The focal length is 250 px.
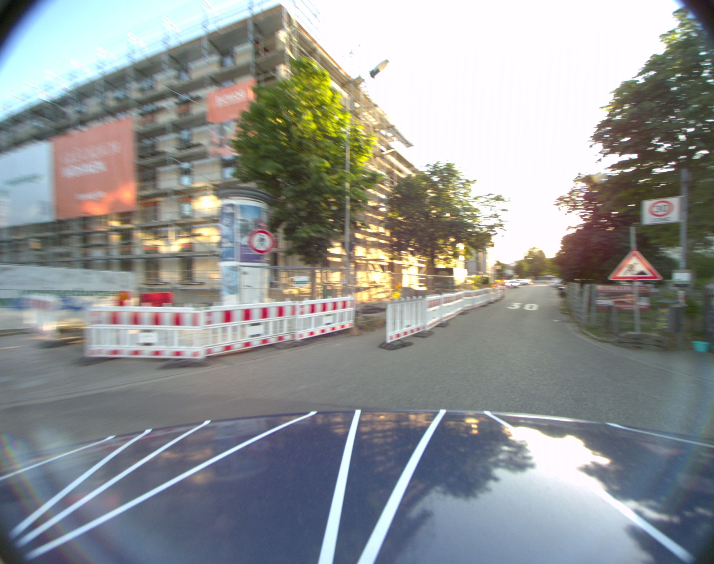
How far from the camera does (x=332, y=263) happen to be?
17.4 m

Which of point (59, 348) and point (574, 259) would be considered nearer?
point (59, 348)

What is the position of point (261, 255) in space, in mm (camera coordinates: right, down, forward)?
(-2335, -694, 6070)

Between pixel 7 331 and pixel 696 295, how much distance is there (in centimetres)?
1834

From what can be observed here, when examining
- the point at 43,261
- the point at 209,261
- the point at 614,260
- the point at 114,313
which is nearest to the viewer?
the point at 114,313

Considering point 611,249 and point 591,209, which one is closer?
point 611,249

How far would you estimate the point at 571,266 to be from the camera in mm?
13836

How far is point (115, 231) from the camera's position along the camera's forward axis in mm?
17462

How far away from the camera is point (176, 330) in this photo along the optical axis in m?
4.64

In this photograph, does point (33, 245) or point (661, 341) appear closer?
point (661, 341)

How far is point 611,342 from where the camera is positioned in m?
7.15

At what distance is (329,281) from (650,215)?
46.9ft

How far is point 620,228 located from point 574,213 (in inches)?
91.4

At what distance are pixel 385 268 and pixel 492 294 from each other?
8.21 meters

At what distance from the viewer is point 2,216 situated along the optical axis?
2131cm

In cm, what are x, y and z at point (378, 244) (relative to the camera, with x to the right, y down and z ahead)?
(154, -309, 1939)

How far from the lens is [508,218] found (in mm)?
16970

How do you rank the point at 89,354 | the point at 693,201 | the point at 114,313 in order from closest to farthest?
1. the point at 89,354
2. the point at 693,201
3. the point at 114,313

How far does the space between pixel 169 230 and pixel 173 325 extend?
1596 centimetres

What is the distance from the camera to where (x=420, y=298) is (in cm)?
1758

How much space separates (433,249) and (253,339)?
17213 mm

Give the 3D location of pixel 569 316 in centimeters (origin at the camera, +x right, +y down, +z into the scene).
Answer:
(1064, 162, 1266)

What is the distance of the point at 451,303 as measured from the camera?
34.8ft
